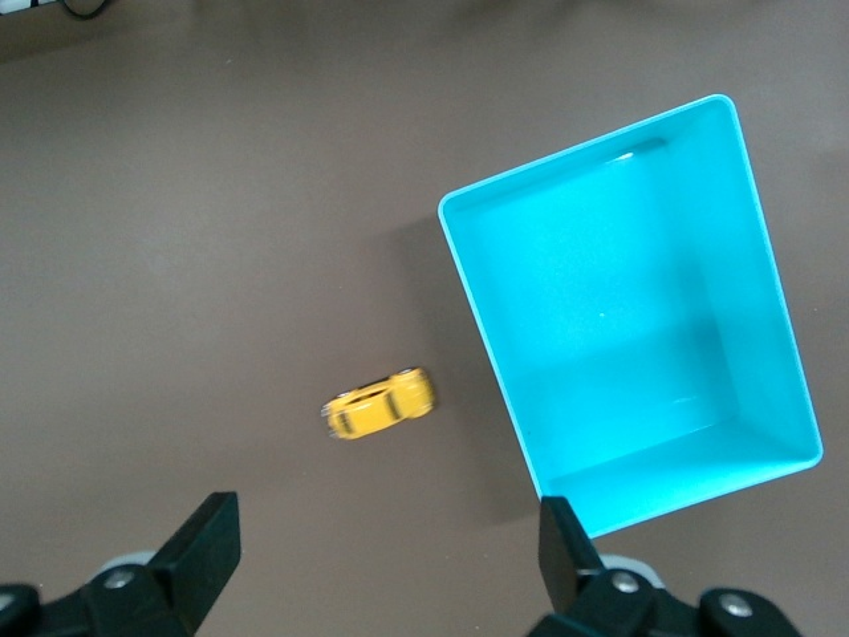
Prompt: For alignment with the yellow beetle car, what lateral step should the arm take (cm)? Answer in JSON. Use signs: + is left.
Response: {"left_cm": 3.3}

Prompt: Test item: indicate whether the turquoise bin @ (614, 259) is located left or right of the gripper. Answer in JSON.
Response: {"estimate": "right"}

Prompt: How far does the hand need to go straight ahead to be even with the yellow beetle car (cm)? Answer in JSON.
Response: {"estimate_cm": 32.5}

